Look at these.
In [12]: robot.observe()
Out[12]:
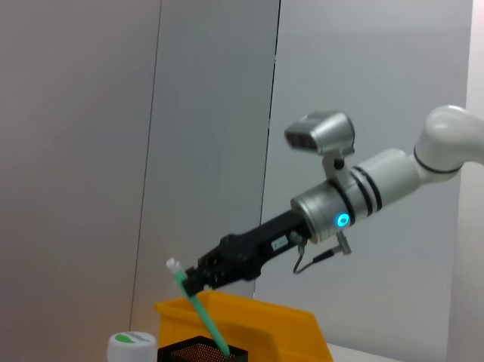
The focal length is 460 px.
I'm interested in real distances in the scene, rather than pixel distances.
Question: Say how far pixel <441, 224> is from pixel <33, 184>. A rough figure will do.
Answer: 73cm

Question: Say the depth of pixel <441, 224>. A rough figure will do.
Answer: 89cm

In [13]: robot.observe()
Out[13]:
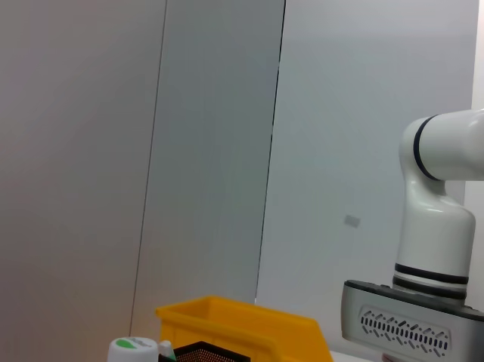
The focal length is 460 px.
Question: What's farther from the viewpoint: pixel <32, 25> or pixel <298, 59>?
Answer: pixel <298, 59>

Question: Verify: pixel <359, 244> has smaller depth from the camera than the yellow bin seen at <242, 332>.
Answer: no

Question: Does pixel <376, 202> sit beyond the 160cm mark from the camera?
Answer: no

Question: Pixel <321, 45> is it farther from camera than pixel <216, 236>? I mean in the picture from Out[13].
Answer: yes

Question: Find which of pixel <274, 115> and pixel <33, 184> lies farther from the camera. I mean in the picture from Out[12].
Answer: pixel <274, 115>

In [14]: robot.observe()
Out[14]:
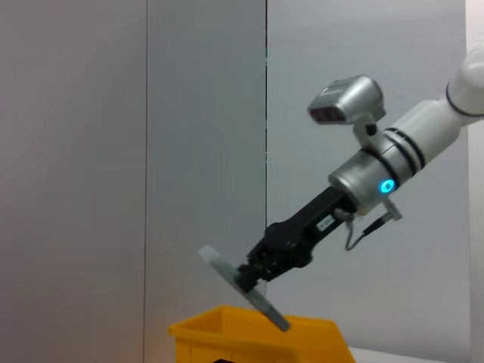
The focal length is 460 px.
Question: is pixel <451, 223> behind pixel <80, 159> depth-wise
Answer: yes

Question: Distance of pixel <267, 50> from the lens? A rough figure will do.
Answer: 103cm

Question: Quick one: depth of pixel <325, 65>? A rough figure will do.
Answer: 97cm

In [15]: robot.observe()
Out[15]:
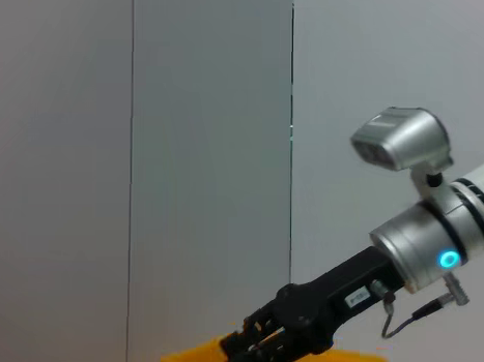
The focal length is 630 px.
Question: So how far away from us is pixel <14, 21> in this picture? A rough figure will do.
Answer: 53cm

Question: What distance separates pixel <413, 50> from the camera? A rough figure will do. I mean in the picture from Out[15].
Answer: 95cm

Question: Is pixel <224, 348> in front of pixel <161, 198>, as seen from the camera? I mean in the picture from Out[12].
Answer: yes

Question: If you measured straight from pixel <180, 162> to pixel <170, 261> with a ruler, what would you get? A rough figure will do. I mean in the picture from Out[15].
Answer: 12cm

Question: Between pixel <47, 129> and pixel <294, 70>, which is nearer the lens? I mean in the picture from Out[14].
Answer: pixel <47, 129>

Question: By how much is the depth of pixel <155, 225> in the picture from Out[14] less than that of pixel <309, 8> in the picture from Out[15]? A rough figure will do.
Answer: 34cm

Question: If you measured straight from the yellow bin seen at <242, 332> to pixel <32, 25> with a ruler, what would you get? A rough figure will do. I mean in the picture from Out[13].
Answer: 42cm

